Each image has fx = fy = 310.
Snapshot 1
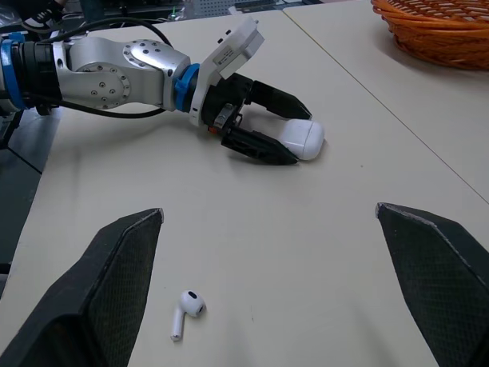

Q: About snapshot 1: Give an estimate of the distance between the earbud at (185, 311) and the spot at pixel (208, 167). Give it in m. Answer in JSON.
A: {"answer_m": 0.140}
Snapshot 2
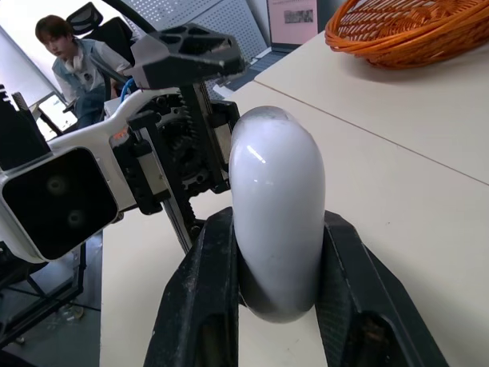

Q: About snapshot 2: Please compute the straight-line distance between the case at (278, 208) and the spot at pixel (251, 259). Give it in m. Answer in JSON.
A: {"answer_m": 0.014}
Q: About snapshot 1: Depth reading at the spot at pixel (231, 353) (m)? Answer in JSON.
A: {"answer_m": 0.187}
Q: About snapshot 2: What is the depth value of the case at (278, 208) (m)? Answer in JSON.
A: {"answer_m": 0.064}
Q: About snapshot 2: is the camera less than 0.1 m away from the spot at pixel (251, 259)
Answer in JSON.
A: {"answer": true}
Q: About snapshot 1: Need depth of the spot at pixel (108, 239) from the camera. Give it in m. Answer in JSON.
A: {"answer_m": 0.074}
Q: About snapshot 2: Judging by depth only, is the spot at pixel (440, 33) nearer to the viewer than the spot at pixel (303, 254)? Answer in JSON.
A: {"answer": false}
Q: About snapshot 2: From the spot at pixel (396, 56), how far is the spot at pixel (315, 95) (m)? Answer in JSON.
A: {"answer_m": 0.129}
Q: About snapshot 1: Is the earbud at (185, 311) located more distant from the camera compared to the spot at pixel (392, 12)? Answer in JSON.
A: {"answer": false}
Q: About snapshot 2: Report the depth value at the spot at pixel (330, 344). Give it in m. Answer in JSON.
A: {"answer_m": 0.067}
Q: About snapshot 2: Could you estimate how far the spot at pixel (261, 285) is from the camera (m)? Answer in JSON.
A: {"answer_m": 0.070}
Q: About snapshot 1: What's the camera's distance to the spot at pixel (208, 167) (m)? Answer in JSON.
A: {"answer_m": 0.303}
